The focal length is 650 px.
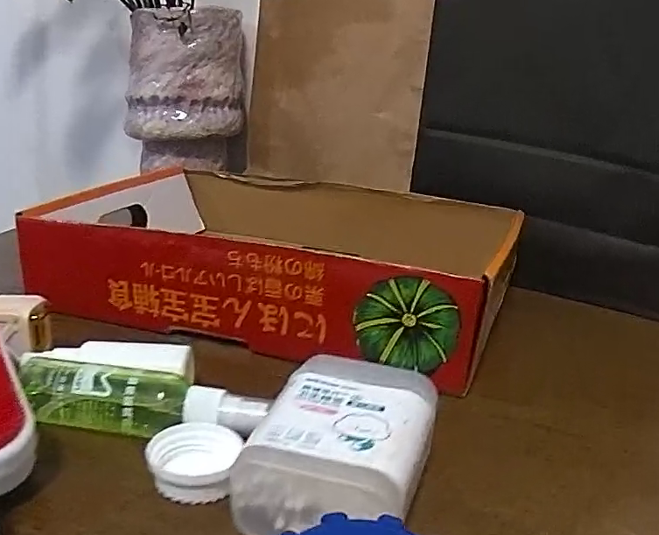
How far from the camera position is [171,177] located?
617 mm

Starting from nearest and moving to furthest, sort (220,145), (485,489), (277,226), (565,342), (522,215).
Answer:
(485,489) → (565,342) → (522,215) → (277,226) → (220,145)

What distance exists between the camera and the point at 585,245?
542 millimetres

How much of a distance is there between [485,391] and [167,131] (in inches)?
18.22

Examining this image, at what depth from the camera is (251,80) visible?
2.459ft

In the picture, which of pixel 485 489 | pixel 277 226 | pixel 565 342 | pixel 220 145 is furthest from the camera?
pixel 220 145

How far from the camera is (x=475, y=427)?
12.84 inches

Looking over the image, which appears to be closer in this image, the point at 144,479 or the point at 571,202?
the point at 144,479

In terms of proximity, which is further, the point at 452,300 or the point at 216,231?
the point at 216,231

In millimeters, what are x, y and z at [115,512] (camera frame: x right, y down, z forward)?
(-89, 96, 242)

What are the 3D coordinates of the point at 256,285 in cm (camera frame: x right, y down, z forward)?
(-4.2, 1.0, 37.8)

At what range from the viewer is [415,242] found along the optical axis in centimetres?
57.6

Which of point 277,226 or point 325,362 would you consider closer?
point 325,362

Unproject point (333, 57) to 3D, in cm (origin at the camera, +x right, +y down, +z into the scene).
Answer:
(0.2, -22.0, 65.4)

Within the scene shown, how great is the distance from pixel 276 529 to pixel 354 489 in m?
0.038

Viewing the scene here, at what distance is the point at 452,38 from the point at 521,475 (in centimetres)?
41.2

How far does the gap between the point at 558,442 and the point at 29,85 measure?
36.11 inches

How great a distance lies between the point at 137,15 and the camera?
65.7 centimetres

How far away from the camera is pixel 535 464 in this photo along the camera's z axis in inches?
11.59

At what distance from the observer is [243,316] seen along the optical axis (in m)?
0.388

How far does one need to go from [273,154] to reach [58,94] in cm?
41.1

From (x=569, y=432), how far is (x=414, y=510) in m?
0.119

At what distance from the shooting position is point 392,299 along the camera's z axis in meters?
0.351
